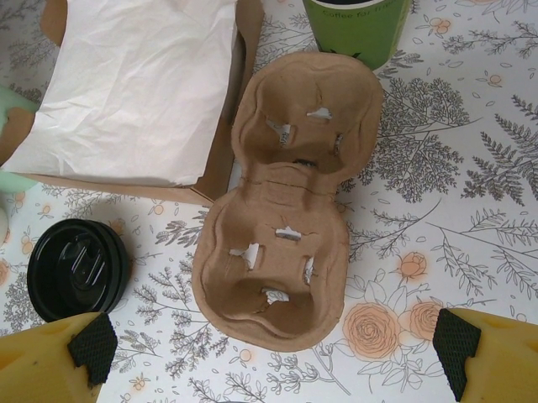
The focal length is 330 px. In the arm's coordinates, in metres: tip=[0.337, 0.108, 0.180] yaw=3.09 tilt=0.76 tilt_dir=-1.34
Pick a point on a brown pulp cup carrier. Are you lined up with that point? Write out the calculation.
Brown pulp cup carrier: pixel (290, 180)
Spot straight below the gripper: (323, 309)
Error right in the image ≈ -0.018 m
Error up in the image ≈ 0.087 m
Image right, in the arm's axes = (cos(yaw), sin(yaw)) = (cos(3.09), sin(3.09)) = (-0.999, 0.052)
Image up, in the arm's axes = (-sin(yaw), cos(yaw)) = (-0.052, -0.999)
Move = error right * image right + error up * image up = -0.018 * (-0.999, 0.052) + 0.087 * (-0.052, -0.999) = (0.013, -0.088) m
Target = tip + move = (0.337, 0.108) + (0.013, -0.088) = (0.350, 0.020) m
Length of the move = sqrt(0.013^2 + (-0.088)^2) = 0.089 m
Lined up (within 0.02 m)? 0.089 >= 0.02, so no
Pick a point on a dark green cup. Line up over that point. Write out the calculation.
Dark green cup: pixel (361, 29)
Spot straight below the gripper: (323, 309)
Error right in the image ≈ 0.040 m
Error up in the image ≈ 0.176 m
Image right, in the arm's axes = (cos(yaw), sin(yaw)) = (cos(3.09), sin(3.09)) = (-0.999, 0.052)
Image up, in the arm's axes = (-sin(yaw), cos(yaw)) = (-0.052, -0.999)
Move = error right * image right + error up * image up = 0.040 * (-0.999, 0.052) + 0.176 * (-0.052, -0.999) = (-0.049, -0.174) m
Target = tip + move = (0.337, 0.108) + (-0.049, -0.174) = (0.288, -0.066) m
Length of the move = sqrt((-0.049)^2 + (-0.174)^2) = 0.181 m
Already lined up (within 0.02 m)? 0.181 >= 0.02, so no
